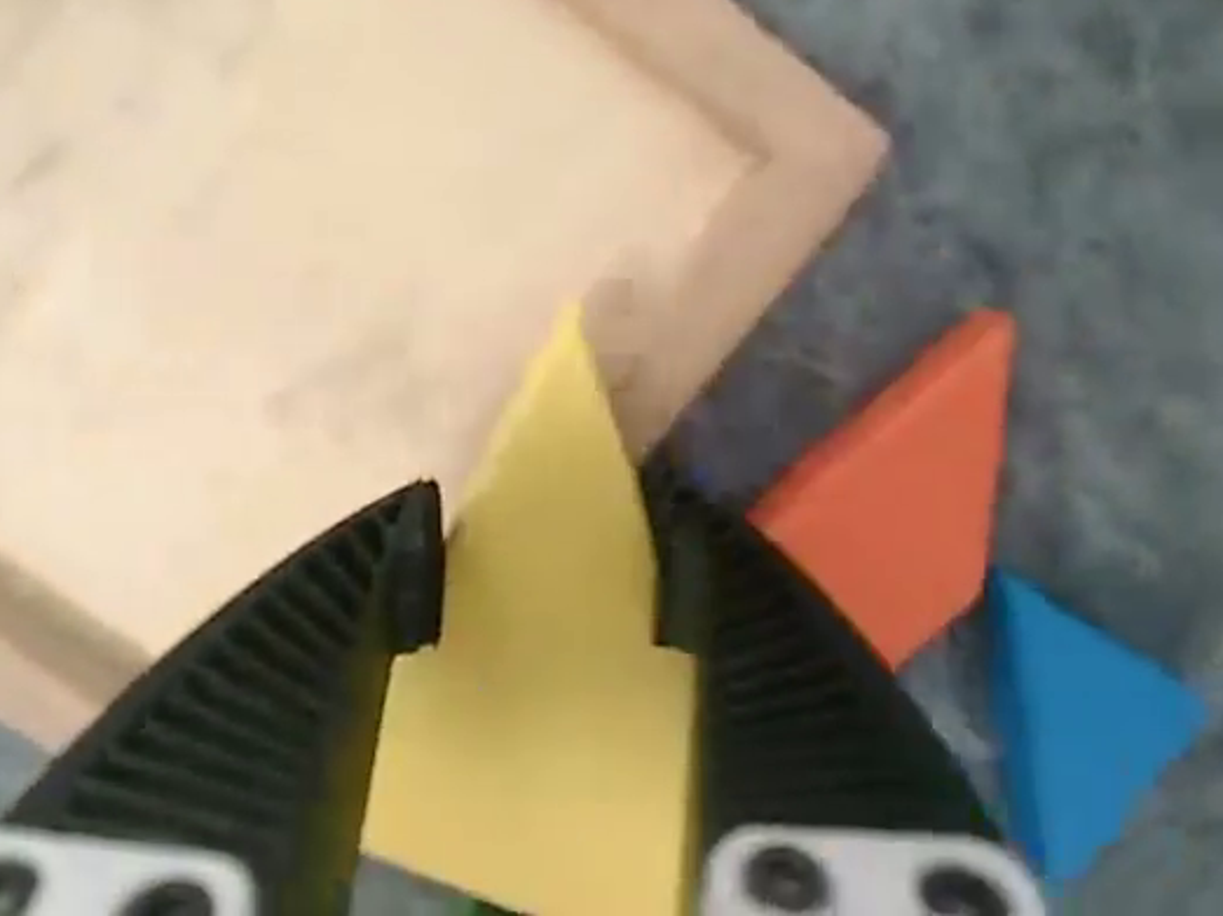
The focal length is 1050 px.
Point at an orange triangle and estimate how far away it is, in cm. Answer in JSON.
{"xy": [896, 481], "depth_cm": 12.7}
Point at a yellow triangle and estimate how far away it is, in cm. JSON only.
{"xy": [556, 708], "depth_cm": 12.6}
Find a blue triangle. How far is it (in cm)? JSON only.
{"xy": [1071, 708], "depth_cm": 13.4}
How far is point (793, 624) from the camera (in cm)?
10.3
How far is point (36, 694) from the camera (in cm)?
13.0
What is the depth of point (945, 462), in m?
0.127
